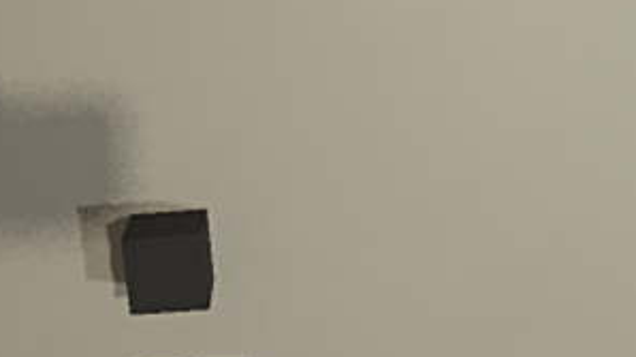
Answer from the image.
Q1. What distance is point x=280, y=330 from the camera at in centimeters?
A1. 44.4

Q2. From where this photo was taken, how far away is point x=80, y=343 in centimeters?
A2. 44.2

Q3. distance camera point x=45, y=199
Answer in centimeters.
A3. 42.4

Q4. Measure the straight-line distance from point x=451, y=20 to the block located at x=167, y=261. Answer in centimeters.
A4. 14.4

